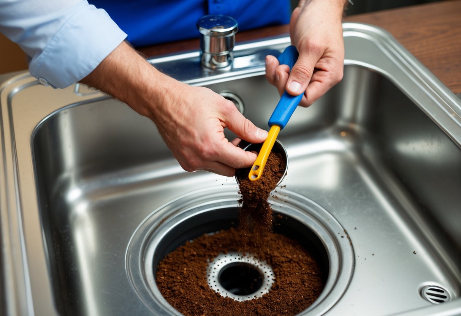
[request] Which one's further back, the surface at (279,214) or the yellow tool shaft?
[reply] The surface at (279,214).
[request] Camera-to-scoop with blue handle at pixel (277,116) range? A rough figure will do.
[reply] 91 centimeters.
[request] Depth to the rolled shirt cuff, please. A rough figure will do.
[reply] 84 centimeters.
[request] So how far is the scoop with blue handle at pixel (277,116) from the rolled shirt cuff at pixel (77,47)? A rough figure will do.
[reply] 27 centimeters.
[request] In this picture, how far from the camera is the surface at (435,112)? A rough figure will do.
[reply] 97 centimeters.
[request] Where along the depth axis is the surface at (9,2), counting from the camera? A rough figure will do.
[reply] 81 centimeters.
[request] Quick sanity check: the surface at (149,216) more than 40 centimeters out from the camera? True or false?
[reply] True.
